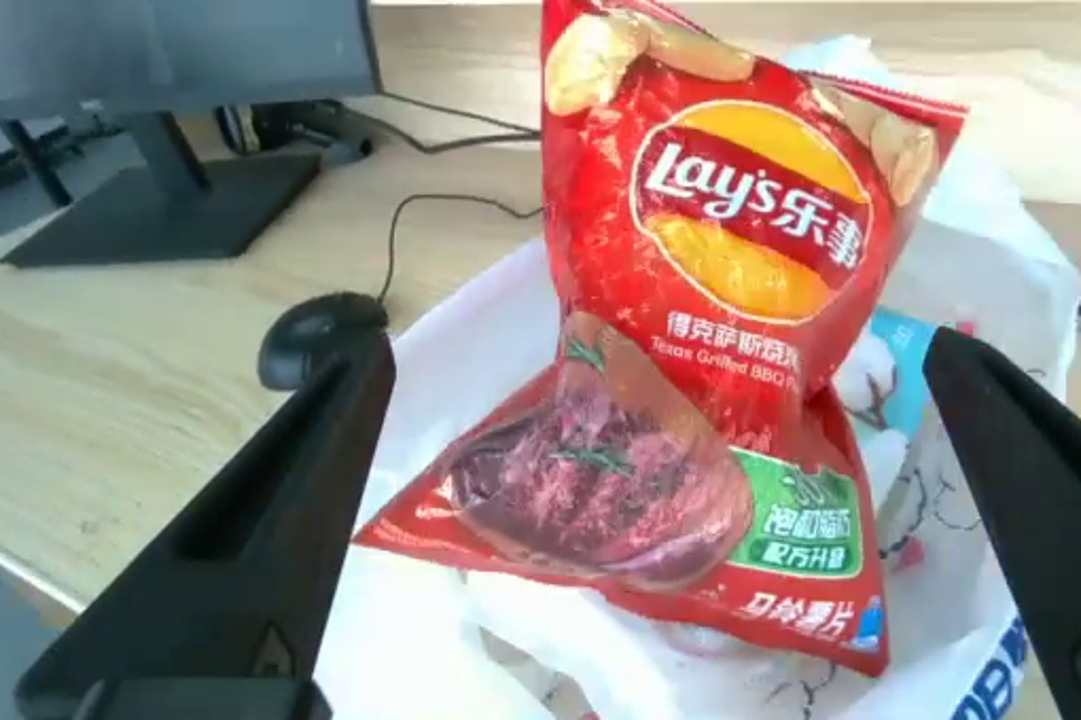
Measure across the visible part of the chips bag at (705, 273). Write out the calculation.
Real size ≈ 16.2 cm
Edges: (620, 605), (760, 59)
Size in pixels = √((760 - 620)² + (605 - 59)²) = 564 px
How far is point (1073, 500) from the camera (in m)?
0.087
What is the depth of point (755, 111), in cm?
20.4
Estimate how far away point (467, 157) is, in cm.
64.9
